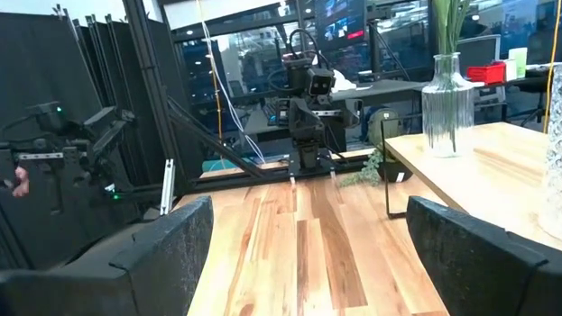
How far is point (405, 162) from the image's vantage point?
393 millimetres

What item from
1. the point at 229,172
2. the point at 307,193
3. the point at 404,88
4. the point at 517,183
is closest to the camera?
the point at 517,183

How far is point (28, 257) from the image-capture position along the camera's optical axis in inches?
81.86

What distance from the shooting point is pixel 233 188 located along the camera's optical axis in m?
0.801

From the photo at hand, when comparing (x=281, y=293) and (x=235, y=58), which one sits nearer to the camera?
(x=281, y=293)

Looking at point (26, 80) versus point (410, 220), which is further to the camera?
point (26, 80)

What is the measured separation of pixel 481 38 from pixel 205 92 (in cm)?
303.7

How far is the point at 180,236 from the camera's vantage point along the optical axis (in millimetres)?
80

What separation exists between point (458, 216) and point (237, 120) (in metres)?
3.761

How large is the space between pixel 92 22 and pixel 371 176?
266.9cm

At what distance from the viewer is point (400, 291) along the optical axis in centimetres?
36.1

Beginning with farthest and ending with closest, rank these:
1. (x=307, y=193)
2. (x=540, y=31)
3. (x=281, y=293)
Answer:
(x=540, y=31), (x=307, y=193), (x=281, y=293)

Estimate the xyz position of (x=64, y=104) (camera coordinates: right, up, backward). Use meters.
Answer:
(-1.554, 0.382, -2.093)

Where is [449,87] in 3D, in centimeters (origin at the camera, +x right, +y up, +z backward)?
(20.7, 8.6, -34.9)

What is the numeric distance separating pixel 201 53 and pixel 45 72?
1.843 meters

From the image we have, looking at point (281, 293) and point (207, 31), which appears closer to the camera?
point (281, 293)

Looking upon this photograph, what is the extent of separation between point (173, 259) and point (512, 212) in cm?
26.3

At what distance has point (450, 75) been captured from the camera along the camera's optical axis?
35.1 centimetres

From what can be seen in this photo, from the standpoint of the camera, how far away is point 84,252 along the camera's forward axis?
2.343 metres

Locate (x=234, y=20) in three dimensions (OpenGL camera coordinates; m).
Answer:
(-0.566, 1.674, -3.514)

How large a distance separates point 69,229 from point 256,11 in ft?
9.696

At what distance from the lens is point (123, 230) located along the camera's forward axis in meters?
2.578

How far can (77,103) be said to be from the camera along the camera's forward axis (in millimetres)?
2170
